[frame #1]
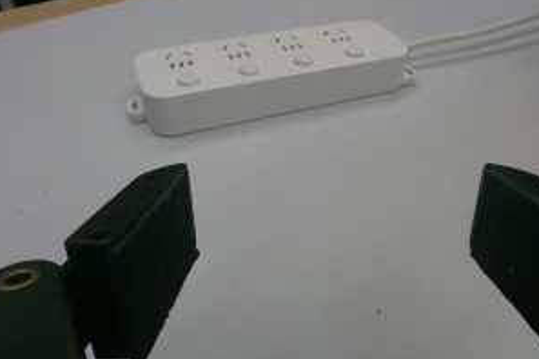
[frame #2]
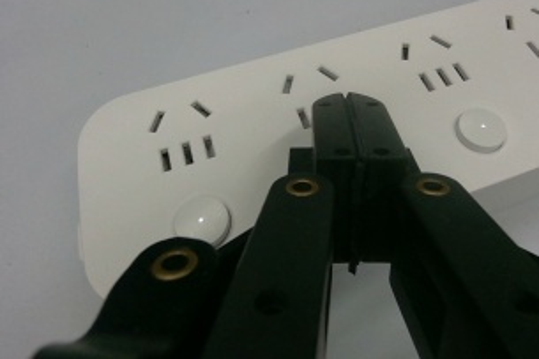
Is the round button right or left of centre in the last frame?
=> Right
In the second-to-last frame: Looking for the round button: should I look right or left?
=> Left
